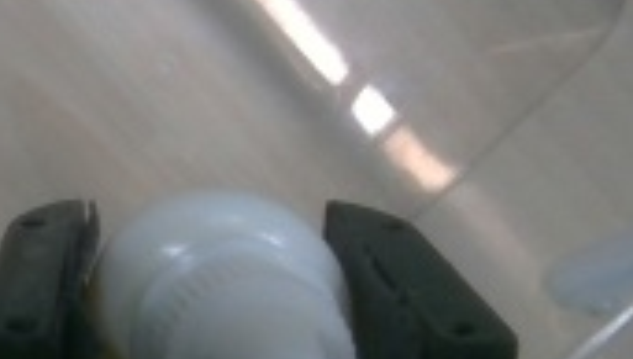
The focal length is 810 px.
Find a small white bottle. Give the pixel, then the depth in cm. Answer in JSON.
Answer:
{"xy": [220, 323], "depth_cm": 7.7}

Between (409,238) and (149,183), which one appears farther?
(149,183)

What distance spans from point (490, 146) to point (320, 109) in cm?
4.5

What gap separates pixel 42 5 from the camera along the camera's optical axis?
19.2 centimetres

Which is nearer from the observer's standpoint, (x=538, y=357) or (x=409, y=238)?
(x=409, y=238)

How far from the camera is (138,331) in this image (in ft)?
0.269

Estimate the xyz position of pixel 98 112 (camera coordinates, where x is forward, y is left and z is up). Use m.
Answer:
(0.198, 0.055, 0.017)

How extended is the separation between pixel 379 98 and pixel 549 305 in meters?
0.071

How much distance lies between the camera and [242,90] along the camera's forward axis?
205 millimetres

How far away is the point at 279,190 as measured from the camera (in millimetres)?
210

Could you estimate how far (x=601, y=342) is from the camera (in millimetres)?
232

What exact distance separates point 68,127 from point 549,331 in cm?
13.6

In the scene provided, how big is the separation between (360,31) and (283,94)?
2.5cm

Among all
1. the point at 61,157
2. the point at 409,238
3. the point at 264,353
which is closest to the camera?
the point at 264,353

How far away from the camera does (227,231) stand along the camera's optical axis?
0.291ft

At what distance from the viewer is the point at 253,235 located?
89 mm

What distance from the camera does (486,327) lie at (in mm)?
82

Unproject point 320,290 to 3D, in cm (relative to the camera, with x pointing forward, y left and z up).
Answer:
(8.3, 0.0, -1.1)
